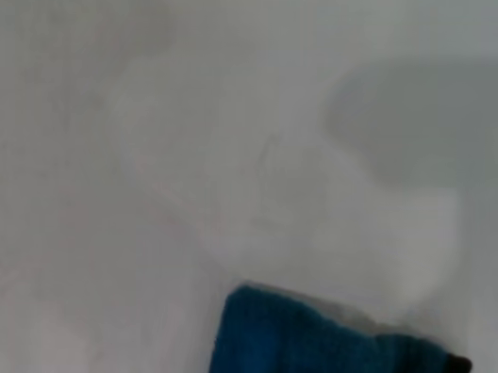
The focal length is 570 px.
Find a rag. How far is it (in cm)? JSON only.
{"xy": [320, 357], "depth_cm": 20.8}
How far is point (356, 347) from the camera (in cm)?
20.8
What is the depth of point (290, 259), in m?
0.226
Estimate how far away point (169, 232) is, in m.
0.230
